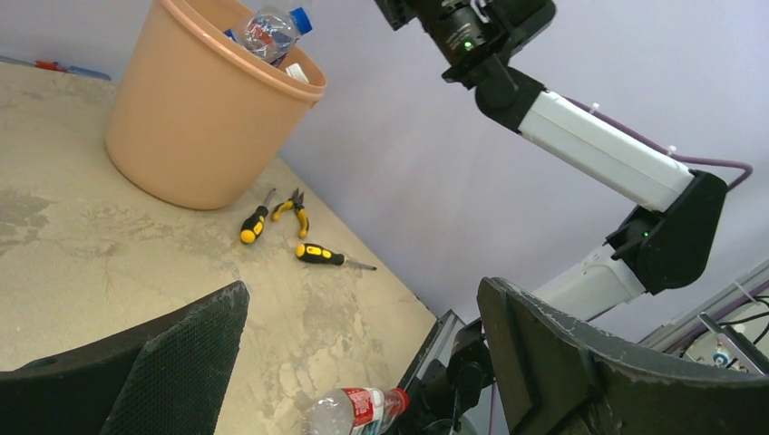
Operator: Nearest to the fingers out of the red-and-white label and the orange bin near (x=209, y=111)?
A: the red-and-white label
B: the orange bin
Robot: A
